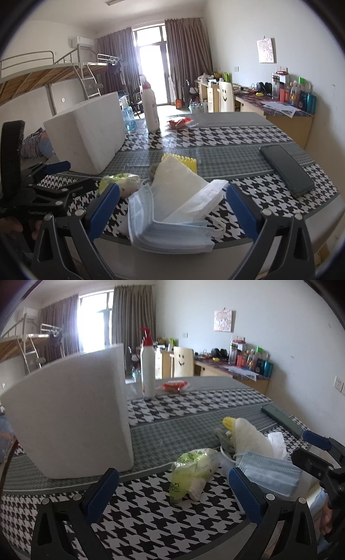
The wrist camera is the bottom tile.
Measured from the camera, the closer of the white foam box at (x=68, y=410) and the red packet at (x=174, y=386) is the white foam box.
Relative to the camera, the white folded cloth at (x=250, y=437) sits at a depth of 19 cm.
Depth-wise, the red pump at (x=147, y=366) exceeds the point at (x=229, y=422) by 9 cm.
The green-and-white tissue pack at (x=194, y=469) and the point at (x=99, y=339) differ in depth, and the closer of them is the green-and-white tissue pack at (x=194, y=469).
